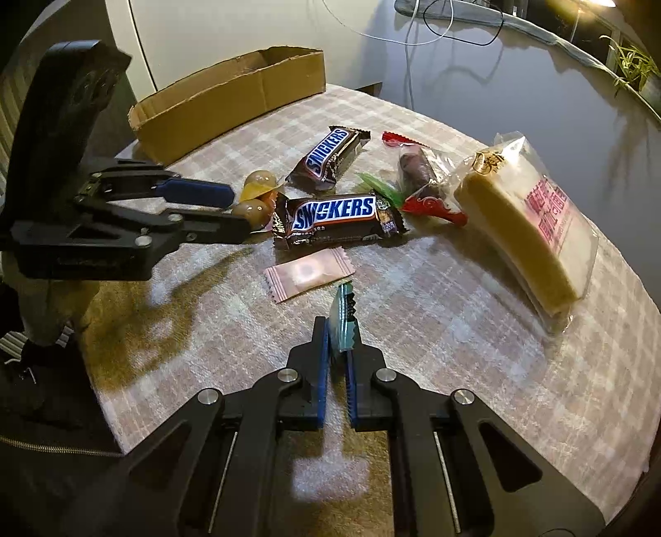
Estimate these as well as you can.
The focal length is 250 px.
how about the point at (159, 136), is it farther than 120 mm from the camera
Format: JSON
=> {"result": true}
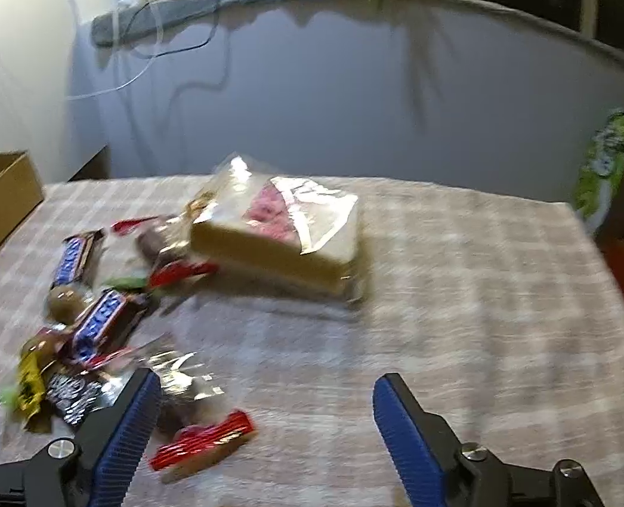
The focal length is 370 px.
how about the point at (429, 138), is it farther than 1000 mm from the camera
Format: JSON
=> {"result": false}
